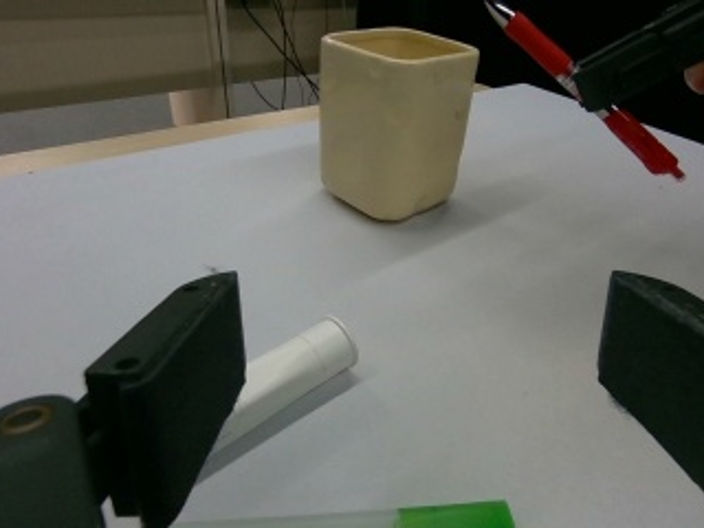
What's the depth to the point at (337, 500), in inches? 7.0in
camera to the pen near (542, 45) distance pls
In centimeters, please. 24.3cm
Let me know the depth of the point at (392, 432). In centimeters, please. 20.2cm
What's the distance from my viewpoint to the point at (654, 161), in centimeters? 25.4cm
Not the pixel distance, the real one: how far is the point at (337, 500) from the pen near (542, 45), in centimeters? 23.7cm
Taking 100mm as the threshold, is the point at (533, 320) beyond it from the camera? yes
